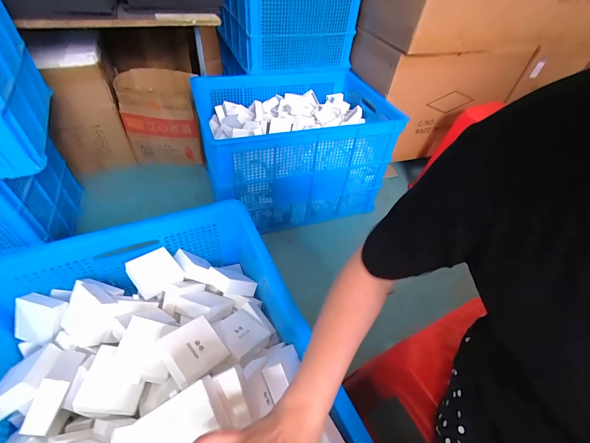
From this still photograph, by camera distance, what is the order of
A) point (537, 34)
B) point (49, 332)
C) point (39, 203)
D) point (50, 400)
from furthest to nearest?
point (537, 34) > point (39, 203) > point (49, 332) > point (50, 400)

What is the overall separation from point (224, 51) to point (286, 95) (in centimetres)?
74.6

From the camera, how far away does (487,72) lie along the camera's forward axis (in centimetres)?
140.5

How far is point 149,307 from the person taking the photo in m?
0.640

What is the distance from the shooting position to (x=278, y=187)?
121.0cm

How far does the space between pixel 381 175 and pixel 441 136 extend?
0.549 m

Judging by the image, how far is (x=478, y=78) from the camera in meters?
1.409

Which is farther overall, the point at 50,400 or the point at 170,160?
the point at 170,160

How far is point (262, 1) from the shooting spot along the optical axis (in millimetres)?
1128

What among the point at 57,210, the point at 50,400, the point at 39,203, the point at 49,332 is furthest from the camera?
the point at 57,210

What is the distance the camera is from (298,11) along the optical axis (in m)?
1.268

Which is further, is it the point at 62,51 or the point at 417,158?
the point at 417,158

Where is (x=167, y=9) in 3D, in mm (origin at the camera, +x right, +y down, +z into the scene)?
(-571, -951, 1276)

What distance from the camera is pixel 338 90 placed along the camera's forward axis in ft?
5.124

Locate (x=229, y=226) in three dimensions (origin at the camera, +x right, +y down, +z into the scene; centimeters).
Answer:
(-17.7, 1.4, 76.8)

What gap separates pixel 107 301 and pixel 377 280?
1.778ft

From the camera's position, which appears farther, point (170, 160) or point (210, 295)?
point (170, 160)

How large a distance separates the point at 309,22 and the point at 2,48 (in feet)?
3.676

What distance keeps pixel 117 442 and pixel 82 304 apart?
1.111 feet

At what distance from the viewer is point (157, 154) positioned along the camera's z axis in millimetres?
1657

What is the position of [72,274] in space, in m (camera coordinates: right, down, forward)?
(-0.515, 0.123, 0.658)

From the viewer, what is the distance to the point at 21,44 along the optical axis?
2.967 feet

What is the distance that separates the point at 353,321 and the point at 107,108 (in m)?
1.640
